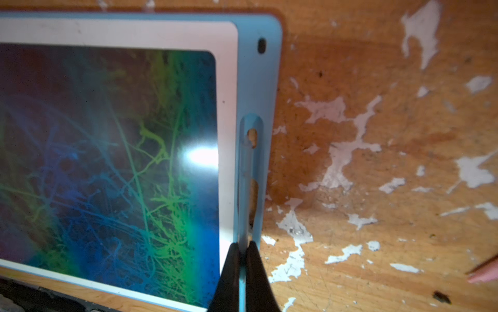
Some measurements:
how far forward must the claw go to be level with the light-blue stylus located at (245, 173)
1.2 cm
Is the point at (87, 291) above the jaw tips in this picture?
no
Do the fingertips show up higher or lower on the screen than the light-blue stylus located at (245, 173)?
lower
